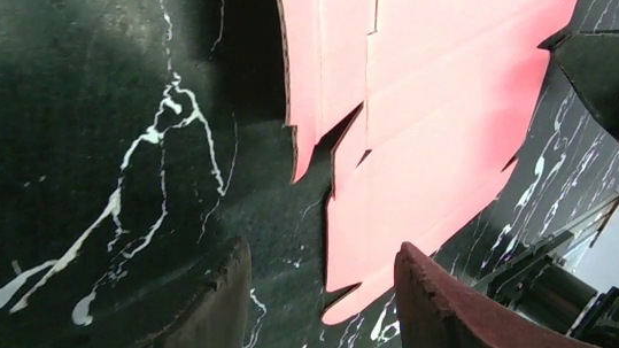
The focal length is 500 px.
- Along the approach direction, how far is the sheet at x=424, y=79 past the fingertips? Report lengths in centimetres.
= 6.6
- The sheet at x=424, y=79 is on the left or the right of the end effector?
= right
